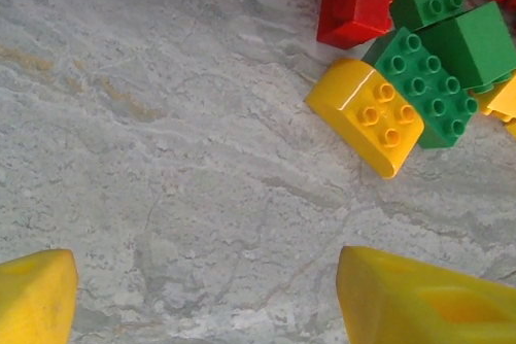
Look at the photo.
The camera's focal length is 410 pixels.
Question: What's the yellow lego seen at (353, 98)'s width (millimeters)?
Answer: 35 millimeters

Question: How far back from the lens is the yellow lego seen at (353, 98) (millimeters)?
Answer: 199 millimeters

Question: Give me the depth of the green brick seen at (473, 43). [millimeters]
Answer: 209 millimeters

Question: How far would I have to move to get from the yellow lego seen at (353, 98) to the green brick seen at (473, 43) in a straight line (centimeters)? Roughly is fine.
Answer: 7 centimeters

